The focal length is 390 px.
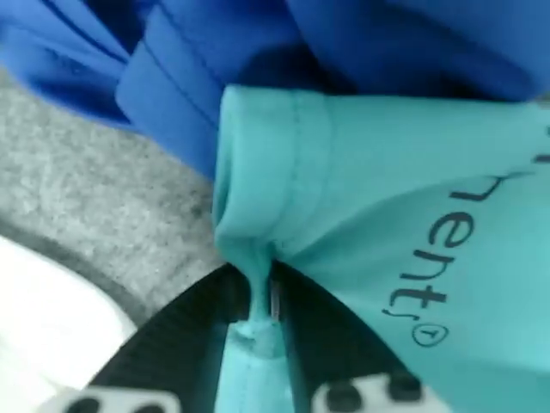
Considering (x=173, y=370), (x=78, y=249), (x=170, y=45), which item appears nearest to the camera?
(x=170, y=45)

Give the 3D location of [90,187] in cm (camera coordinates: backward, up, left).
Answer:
(-10.6, 0.6, 5.0)

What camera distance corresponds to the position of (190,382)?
82 mm

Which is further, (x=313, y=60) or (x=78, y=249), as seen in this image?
(x=78, y=249)

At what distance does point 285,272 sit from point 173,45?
0.069 meters

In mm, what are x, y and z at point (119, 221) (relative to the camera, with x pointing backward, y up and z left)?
(-110, -4, 44)

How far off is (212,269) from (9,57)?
72mm

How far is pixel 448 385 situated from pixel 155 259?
104mm

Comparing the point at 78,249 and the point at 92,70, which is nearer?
the point at 92,70

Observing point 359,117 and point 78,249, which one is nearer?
point 359,117

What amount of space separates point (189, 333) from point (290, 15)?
2.91 inches

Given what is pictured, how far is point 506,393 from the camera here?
0.428ft

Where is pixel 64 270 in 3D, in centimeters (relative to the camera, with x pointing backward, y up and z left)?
(-11.2, -1.8, 6.0)

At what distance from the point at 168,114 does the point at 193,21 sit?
0.052ft

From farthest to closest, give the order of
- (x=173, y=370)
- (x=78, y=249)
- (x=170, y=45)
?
(x=78, y=249)
(x=173, y=370)
(x=170, y=45)

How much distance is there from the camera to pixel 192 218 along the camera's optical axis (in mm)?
110

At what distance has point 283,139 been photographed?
69 millimetres

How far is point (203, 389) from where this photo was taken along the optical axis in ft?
0.279

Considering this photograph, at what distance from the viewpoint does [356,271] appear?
0.113 metres

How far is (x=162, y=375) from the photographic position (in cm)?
8.4

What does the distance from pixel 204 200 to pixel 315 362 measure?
5.1 cm

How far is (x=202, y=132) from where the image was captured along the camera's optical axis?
0.073 m

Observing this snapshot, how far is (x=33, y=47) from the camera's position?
0.262 ft
